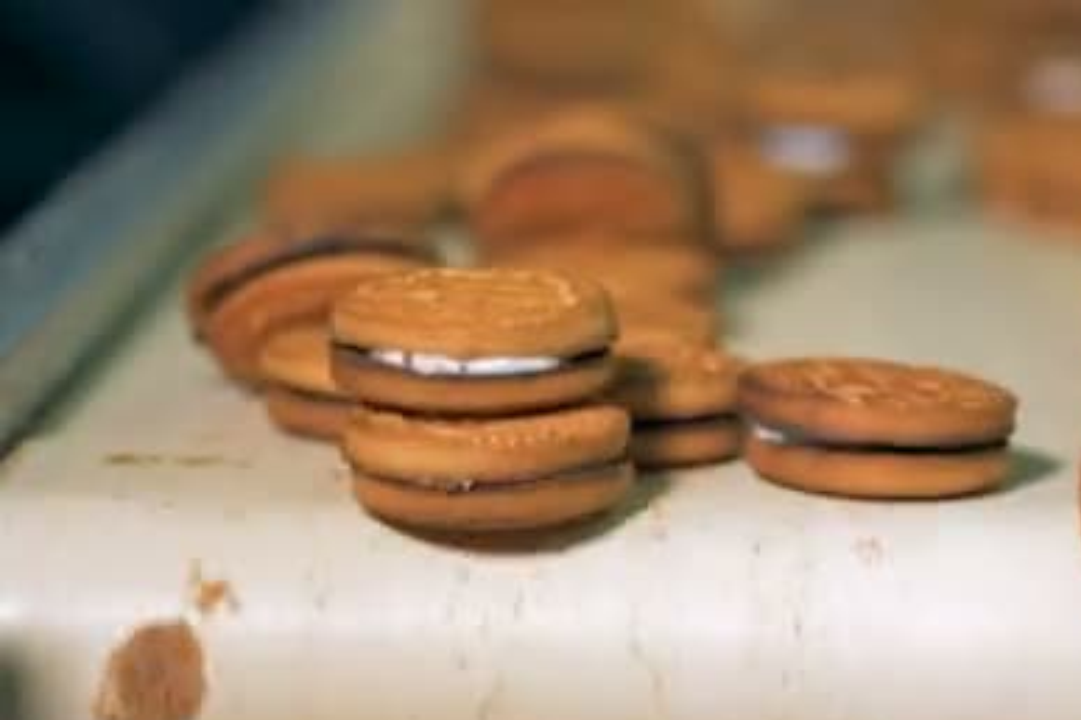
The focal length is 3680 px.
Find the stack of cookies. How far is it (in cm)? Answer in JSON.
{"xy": [481, 400], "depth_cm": 65.3}
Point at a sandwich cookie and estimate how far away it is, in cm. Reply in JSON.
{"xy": [490, 467], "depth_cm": 64.8}
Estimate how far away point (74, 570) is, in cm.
65.9
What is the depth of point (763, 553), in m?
0.667
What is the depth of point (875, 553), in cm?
66.7
